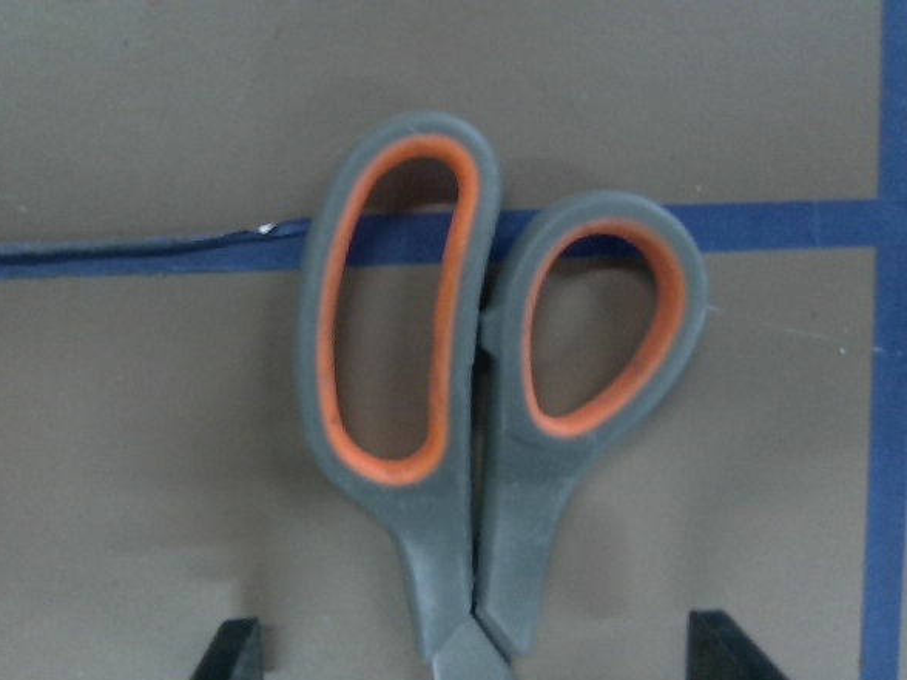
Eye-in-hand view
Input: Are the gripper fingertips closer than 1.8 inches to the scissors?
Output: yes
